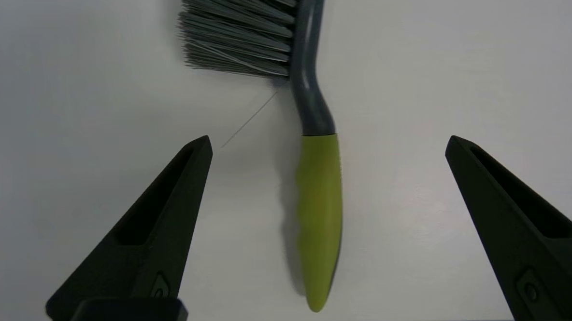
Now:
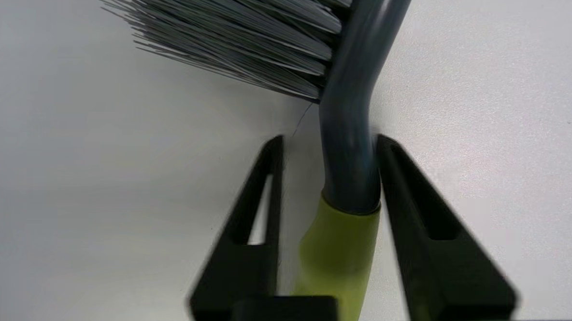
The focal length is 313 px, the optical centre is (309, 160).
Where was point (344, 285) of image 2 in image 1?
[325, 184]
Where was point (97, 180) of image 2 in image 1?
[156, 163]
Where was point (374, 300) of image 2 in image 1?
[354, 218]
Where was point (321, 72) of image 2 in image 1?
[286, 59]
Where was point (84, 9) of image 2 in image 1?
[145, 57]
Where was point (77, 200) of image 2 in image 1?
[142, 181]
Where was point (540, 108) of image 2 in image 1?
[421, 70]
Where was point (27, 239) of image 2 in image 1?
[108, 216]
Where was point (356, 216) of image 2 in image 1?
[322, 138]
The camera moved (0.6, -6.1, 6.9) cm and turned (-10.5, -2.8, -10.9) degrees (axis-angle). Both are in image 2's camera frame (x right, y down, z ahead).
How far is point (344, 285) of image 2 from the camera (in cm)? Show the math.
Same point in image 1: (325, 184)
Lens distortion: small
With the camera's turn undone = (325, 184) rotated by (10.5, 2.8, 10.9) degrees = (341, 131)
Parallax in y = 131 − 285 = -154 px
Pixels from centre = 131 − 160 = -29 px
Depth = (focal length × move down − pixels from centre × move ahead) ÷ parallax = (313 × (-6.1) − (-29) × 6.9) ÷ (-154) = (-1909.3 − (-200.1)) ÷ (-154) = -1709.2 ÷ (-154) = 11.1 cm
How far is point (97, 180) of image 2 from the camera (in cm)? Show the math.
Same point in image 1: (156, 163)
Lens distortion: small
With the camera's turn undone = (156, 163) rotated by (10.5, 2.8, 10.9) degrees = (179, 78)
Parallax in y = 78 − 180 = -102 px
Pixels from centre = 78 − 160 = -82 px
Depth = (focal length × move down − pixels from centre × move ahead) ÷ parallax = (313 × (-6.1) − (-82) × 6.9) ÷ (-102) = (-1909.3 − (-565.8)) ÷ (-102) = -1343.5 ÷ (-102) = 13.2 cm
